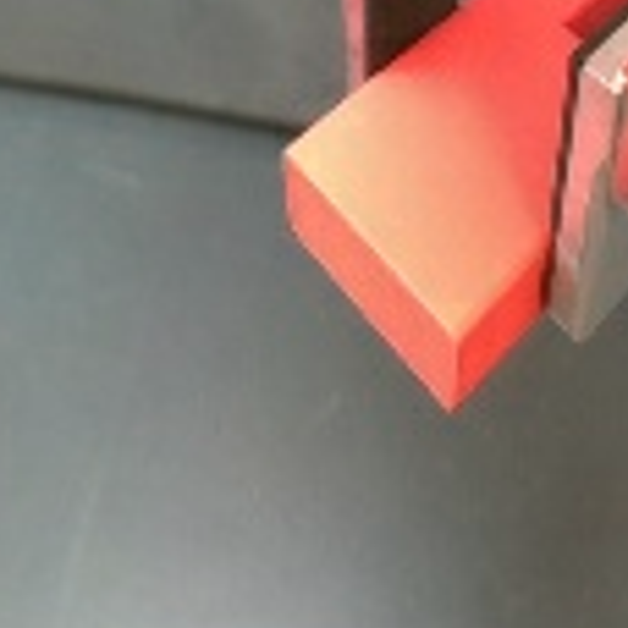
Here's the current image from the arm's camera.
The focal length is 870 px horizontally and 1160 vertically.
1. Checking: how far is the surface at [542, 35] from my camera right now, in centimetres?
About 15.3 centimetres.
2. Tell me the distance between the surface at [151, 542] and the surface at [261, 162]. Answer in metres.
About 0.128 metres.
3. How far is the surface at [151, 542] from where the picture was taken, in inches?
About 11.6 inches.
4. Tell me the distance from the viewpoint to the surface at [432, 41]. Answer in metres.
About 0.153 metres.
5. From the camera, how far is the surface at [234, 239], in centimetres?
About 34.5 centimetres.
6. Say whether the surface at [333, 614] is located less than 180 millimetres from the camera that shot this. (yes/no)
No.
